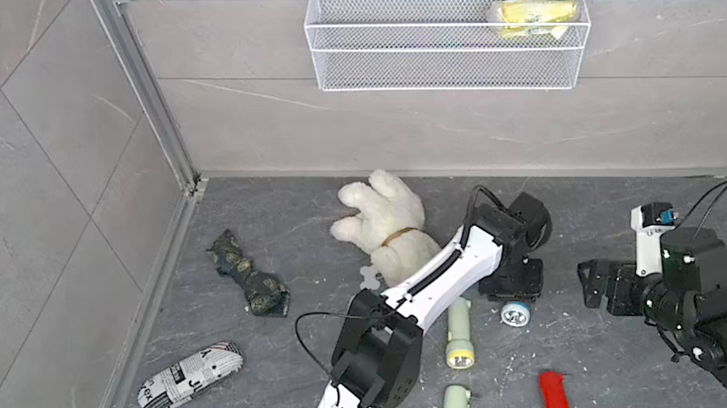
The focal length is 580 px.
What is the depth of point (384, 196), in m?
1.055
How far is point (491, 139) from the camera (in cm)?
120.0
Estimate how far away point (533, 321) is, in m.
1.008
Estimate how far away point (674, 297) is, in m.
0.663
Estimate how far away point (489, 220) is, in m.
0.798
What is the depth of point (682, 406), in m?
0.917
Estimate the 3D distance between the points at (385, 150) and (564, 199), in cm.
38.8
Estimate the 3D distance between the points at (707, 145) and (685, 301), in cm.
72.5
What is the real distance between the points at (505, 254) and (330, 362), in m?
0.269
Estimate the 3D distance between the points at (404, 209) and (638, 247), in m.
0.448
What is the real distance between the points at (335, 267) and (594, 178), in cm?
57.1
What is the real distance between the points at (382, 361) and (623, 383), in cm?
46.6
